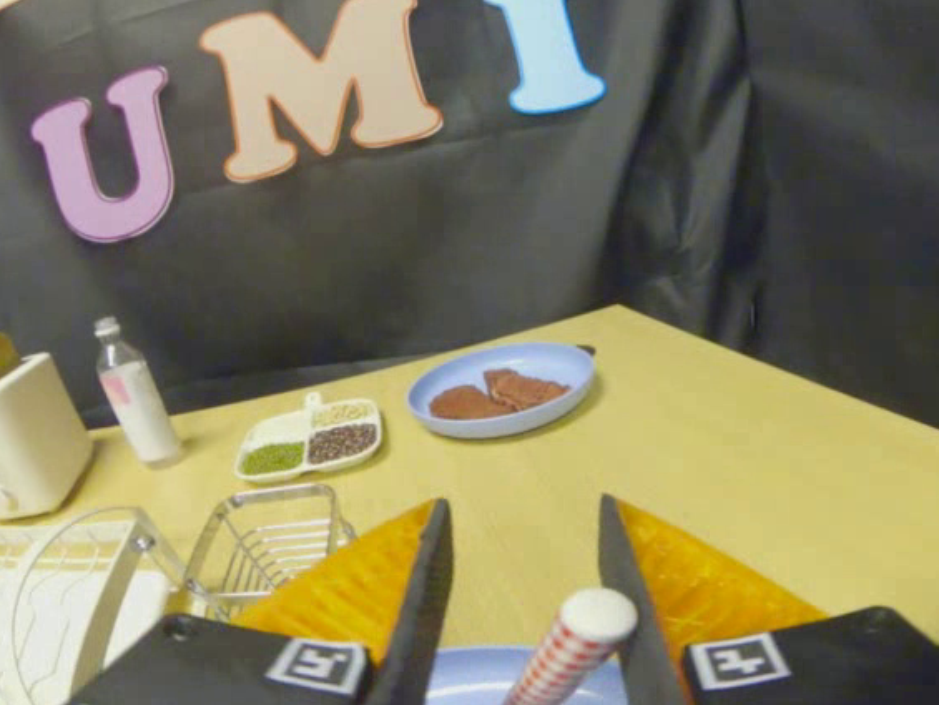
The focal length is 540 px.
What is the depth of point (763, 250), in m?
1.072
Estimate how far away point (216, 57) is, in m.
0.740
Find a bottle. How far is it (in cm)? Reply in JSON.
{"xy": [120, 366], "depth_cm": 47.8}
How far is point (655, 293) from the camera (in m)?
1.008
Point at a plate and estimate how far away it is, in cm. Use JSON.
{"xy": [557, 361], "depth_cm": 62.3}
